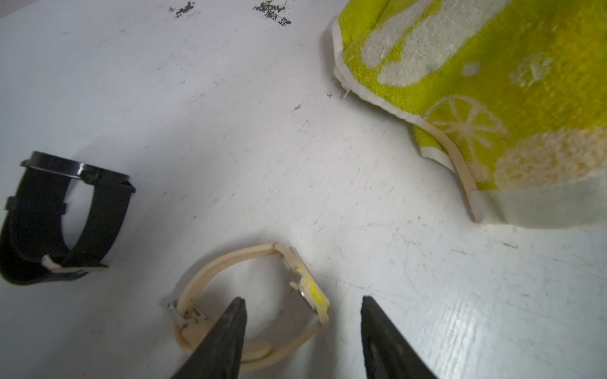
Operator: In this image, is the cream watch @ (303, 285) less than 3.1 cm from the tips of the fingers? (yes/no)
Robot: yes
